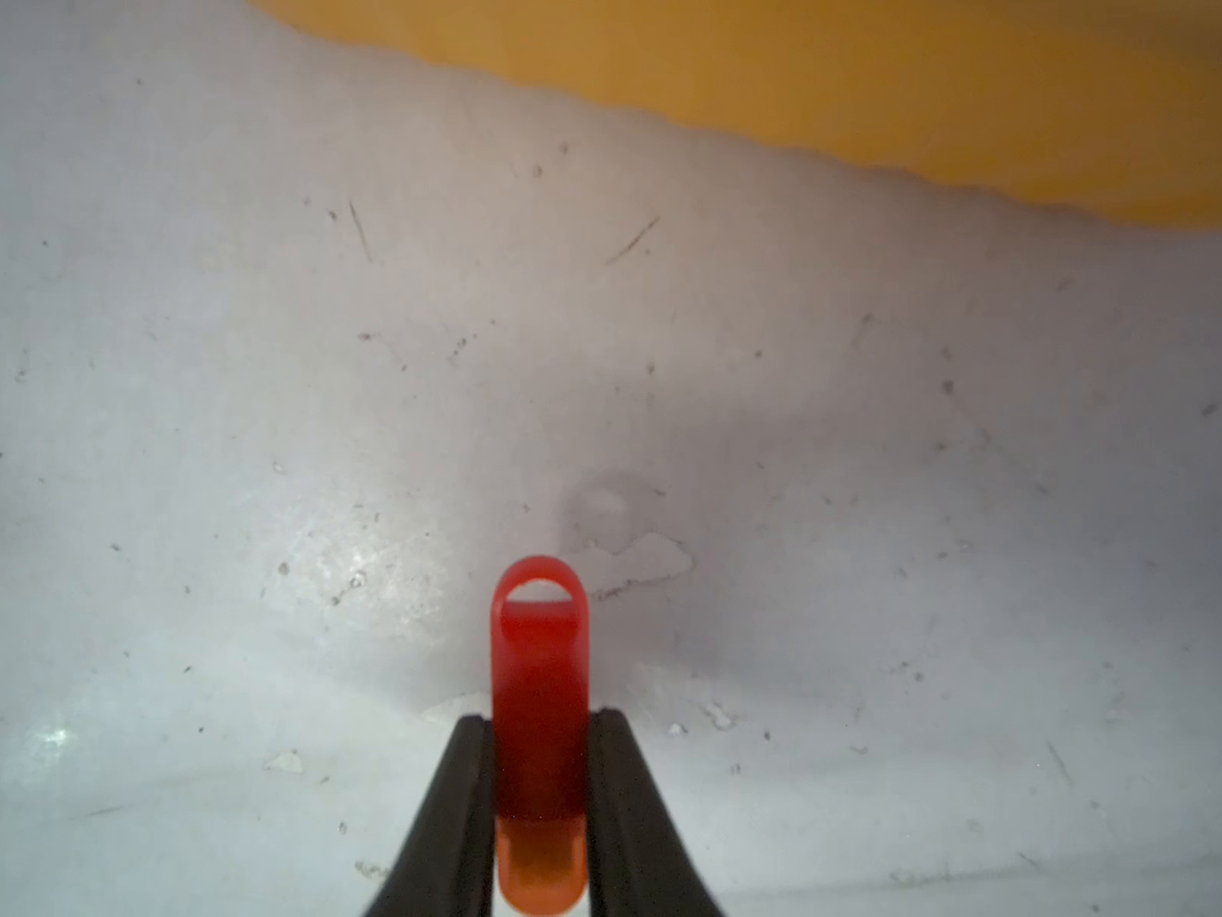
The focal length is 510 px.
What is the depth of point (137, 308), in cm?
10.7
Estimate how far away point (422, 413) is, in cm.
10.9
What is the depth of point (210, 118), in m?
0.102
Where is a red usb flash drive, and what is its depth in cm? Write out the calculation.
Position in the image: (537, 632)
Edge pixels: (494, 735), (586, 735)
Size in the image = 586 - 494 = 92 px
Actual size ≈ 1.6 cm
Depth = focal length · actual size / size in the image = 510 · 1.6 / 92 = 8.9 cm
